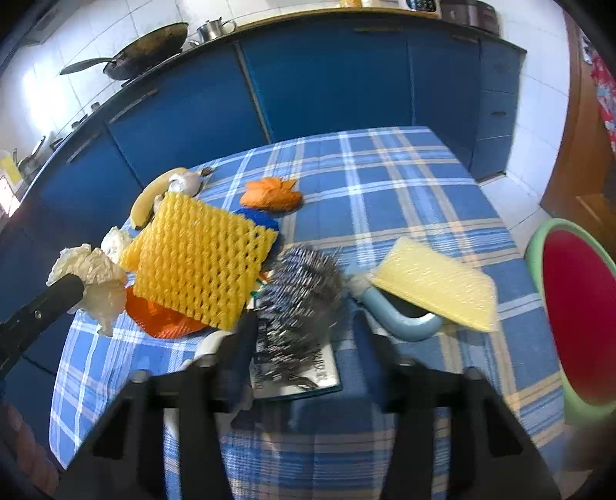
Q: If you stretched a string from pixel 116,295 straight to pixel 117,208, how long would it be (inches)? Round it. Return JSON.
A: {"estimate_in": 25}
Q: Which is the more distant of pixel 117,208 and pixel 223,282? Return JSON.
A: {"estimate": "pixel 117,208"}
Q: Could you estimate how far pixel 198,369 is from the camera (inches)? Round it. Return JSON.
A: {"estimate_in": 3}
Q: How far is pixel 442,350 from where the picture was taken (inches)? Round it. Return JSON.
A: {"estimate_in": 5}
